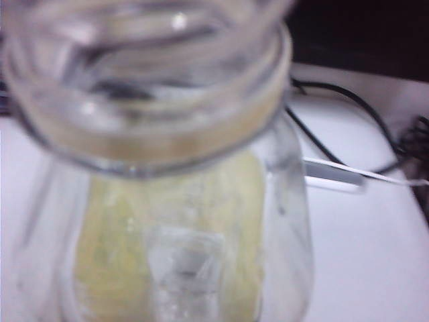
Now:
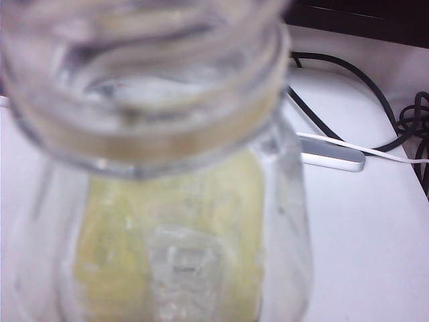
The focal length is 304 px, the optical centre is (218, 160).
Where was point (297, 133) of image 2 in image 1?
[302, 158]
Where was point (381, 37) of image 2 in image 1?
[376, 69]
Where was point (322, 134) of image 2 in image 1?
[326, 159]
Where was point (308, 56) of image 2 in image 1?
[309, 84]
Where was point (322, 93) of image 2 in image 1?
[324, 119]
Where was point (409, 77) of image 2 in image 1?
[407, 103]
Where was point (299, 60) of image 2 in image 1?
[302, 87]
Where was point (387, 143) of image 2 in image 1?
[387, 167]
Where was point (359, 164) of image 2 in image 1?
[360, 186]
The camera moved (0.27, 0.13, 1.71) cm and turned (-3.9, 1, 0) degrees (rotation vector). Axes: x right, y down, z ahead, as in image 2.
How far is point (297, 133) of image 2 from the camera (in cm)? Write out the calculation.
Same point in image 1: (302, 158)
Lens distortion: small
Without the rotation = (302, 158) rotated by (3.9, -1, 0) degrees = (297, 137)
Disparity in y = 137 − 133 = 4 px, too small to triangulate
Depth by eye ≈ 26.1 cm
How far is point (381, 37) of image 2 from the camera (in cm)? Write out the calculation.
Same point in image 1: (376, 69)
Lens distortion: small
Without the rotation = (376, 69) rotated by (3.9, -1, 0) degrees = (373, 47)
Disparity in y = 47 − 37 = 10 px
Pixels from centre = 47 − 160 = -113 px
Depth = (focal length × move down − pixels from centre × move ahead) / disparity = (304 × 0.13 − (-113) × 1.71) / 10 = (39.52 − (-193.23)) / 10 = 232.75 / 10 = 23.3 cm
